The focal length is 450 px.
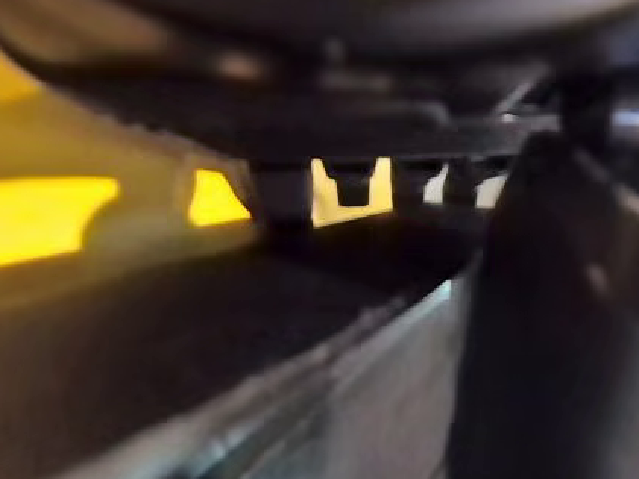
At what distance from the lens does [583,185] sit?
48 mm

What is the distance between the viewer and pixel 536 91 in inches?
2.13

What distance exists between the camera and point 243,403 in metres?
0.081

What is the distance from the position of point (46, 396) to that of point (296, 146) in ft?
0.195

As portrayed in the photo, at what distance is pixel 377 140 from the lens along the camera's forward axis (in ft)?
0.242

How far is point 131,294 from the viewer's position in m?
0.101

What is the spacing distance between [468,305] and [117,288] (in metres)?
0.074

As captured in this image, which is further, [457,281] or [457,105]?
[457,281]

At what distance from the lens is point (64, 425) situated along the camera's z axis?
7.6 cm

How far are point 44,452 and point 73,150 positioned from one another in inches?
3.20

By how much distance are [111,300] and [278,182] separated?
44 millimetres

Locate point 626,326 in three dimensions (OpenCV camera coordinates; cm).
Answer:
(3.2, 0.9, 4.4)

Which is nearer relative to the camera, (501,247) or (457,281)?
(501,247)

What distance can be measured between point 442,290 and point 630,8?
57 millimetres

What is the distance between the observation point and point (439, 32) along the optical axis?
0.157 feet

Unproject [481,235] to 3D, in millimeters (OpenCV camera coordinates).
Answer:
(36, -1, 97)

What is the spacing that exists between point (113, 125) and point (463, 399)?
117 millimetres

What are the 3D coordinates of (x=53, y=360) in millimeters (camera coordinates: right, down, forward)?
(-48, 22, 91)

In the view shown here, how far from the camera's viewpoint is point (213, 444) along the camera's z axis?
0.253 feet

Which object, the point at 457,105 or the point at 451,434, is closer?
the point at 457,105

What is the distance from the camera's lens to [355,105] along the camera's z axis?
6.0cm
